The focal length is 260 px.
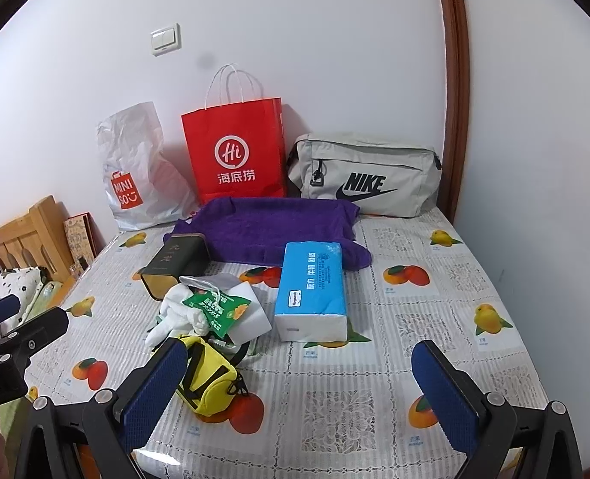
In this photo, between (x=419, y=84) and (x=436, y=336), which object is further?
(x=419, y=84)

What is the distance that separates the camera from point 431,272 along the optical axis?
42.1 cm

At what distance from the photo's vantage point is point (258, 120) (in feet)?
1.849

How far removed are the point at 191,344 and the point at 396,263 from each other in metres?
0.362

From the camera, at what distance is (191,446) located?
205 mm

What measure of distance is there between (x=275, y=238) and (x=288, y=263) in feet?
0.532

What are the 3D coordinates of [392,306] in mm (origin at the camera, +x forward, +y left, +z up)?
(370, -147, -99)

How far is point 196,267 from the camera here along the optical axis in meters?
0.435

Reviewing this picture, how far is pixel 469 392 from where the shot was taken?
2.38 inches

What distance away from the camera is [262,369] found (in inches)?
11.62

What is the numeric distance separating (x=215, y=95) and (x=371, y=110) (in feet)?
1.410

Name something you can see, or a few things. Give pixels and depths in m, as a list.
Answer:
- purple towel [269,228]: 0.577 m
- grey Nike bag [365,177]: 0.573 m
- blue tissue pack [312,290]: 0.327 m
- red paper bag [237,153]: 0.604 m
- green tissue pack [217,310]: 0.310 m
- yellow pouch [207,378]: 0.262 m

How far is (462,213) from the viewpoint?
0.693m

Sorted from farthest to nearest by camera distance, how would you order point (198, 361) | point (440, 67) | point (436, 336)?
point (440, 67) > point (436, 336) > point (198, 361)

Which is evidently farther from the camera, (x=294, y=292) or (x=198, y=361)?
(x=294, y=292)

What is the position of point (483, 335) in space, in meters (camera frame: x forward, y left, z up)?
(0.292, -0.275, -0.132)

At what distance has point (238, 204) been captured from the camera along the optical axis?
652mm

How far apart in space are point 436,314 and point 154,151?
669 millimetres
